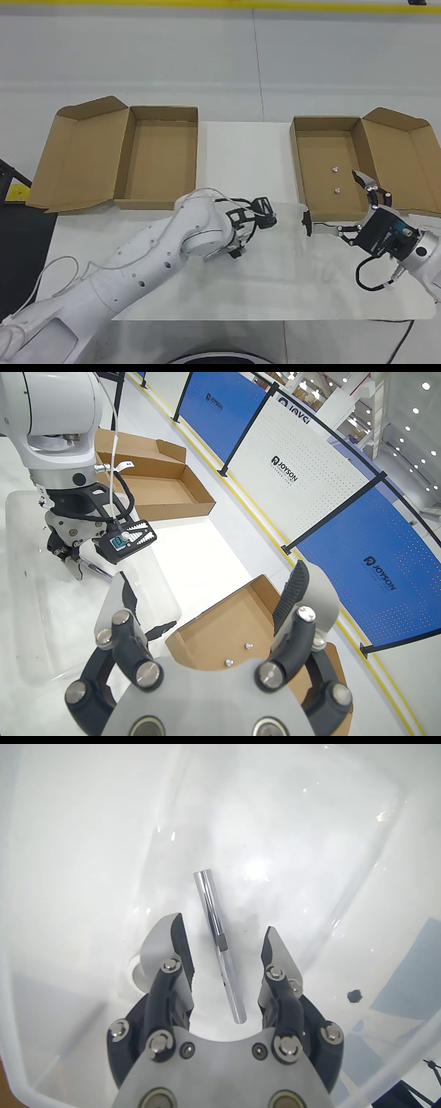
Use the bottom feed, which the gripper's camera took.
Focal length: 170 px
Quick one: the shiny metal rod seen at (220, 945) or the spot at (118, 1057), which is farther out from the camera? The shiny metal rod seen at (220, 945).
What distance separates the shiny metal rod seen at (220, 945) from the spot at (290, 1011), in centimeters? About 8.3 cm.
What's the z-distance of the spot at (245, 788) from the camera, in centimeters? About 12.1 cm.
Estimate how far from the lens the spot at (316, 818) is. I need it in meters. About 0.128 m.
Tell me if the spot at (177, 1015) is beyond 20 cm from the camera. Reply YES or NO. NO.
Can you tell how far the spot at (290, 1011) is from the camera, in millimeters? About 72 mm.
